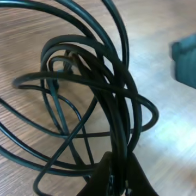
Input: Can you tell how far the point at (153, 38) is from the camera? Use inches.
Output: 10.4
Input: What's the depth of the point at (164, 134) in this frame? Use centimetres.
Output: 27.4
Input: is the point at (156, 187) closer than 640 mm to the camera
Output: Yes
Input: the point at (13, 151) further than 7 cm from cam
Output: Yes
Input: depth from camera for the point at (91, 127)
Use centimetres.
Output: 21.9
